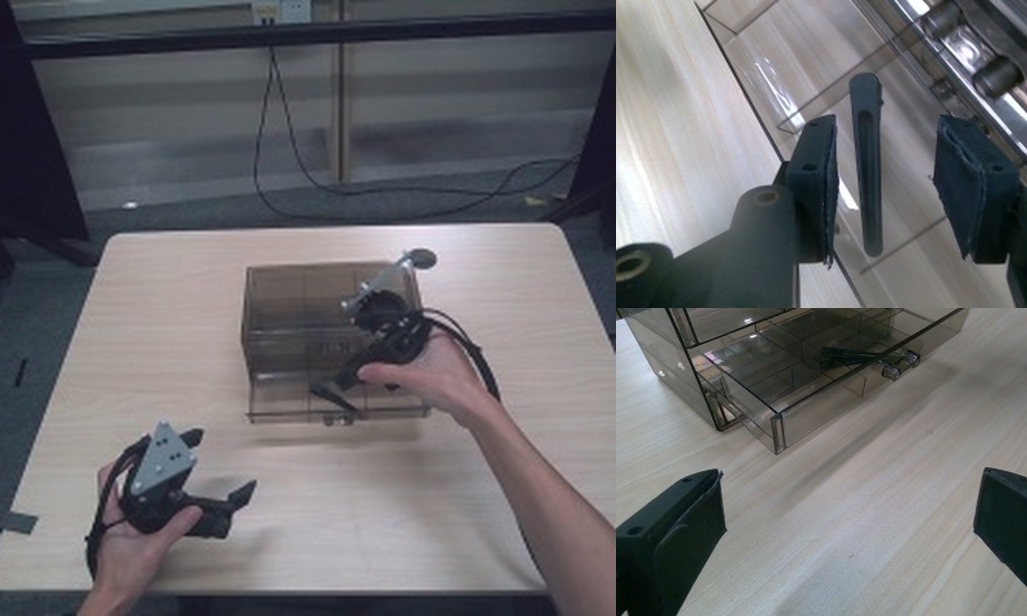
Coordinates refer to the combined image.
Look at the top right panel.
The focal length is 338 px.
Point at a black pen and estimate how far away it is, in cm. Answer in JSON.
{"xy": [868, 161], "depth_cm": 13.3}
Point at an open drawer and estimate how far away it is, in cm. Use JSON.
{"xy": [762, 59], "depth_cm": 22.0}
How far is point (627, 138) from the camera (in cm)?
23.0
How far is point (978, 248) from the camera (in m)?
0.071
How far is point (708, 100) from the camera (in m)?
0.222
